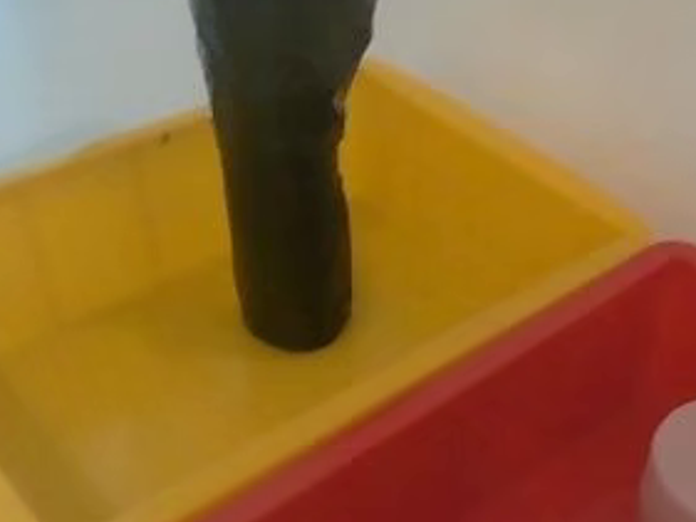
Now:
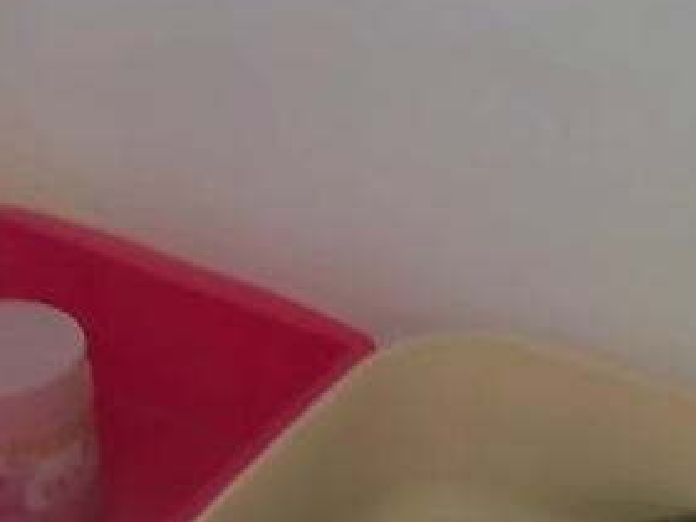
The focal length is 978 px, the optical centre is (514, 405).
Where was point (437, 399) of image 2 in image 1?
out of view
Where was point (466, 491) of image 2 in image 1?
out of view
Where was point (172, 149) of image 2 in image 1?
out of view
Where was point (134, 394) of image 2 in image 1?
out of view
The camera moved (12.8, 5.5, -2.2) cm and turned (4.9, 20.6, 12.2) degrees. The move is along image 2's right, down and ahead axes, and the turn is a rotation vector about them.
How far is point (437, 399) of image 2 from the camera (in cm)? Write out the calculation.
Match in image 1: out of view, so can't triangulate
Estimated depth ≈ 35.8 cm
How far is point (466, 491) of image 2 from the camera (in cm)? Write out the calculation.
Match in image 1: out of view, so can't triangulate
Estimated depth ≈ 36.9 cm
